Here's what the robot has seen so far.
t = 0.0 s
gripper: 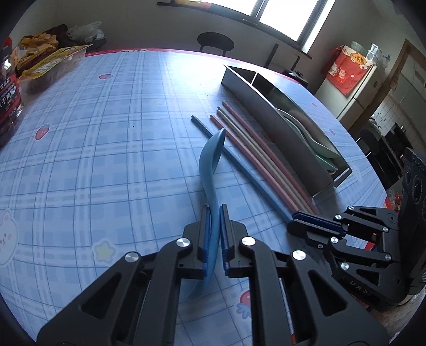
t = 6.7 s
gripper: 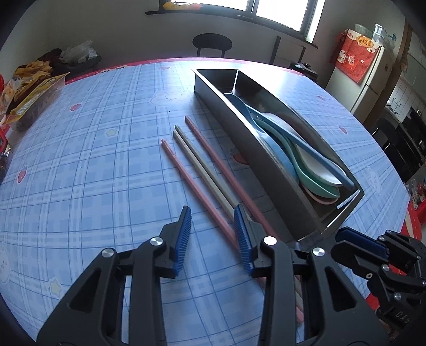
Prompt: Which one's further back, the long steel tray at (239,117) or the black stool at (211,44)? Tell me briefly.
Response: The black stool is more distant.

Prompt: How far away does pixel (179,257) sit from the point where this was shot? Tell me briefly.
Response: Depth: 7.8 cm.

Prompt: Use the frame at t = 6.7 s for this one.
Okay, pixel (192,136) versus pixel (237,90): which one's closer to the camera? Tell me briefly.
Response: It's pixel (192,136).

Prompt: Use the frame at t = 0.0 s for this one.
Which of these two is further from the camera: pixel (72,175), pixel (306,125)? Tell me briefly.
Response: I think pixel (306,125).

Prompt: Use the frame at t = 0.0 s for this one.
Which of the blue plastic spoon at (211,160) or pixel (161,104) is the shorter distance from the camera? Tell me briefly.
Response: Going with the blue plastic spoon at (211,160).

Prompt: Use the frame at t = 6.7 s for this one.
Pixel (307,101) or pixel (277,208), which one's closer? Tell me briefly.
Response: That's pixel (277,208).

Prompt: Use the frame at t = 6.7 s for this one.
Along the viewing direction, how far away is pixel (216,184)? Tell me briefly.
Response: I'd estimate 15.0 cm.

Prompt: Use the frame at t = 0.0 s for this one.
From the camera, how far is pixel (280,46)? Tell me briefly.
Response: I'd say 109.3 cm.

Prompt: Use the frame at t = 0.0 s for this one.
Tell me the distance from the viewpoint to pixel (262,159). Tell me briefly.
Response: The depth is 18.7 cm.

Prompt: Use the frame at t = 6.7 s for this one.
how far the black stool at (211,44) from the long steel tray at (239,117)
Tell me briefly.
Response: I get 97.3 cm.

